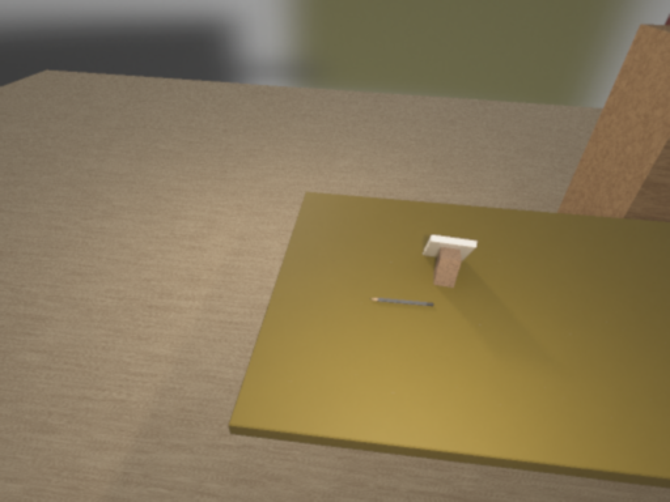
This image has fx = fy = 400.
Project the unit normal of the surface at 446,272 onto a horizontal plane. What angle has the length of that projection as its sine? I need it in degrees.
90

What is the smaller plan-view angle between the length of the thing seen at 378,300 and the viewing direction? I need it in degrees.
86

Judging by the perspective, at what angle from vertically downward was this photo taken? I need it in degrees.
52

